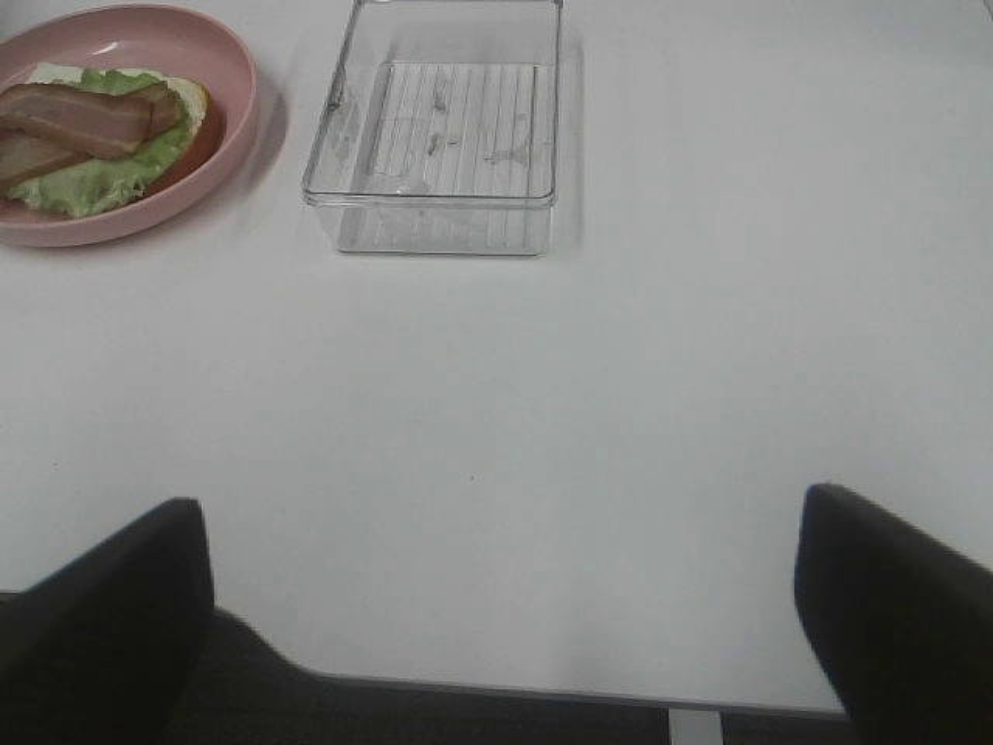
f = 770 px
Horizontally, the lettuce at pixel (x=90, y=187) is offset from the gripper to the left.
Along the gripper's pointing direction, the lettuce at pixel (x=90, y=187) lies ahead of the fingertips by 0.34 m.
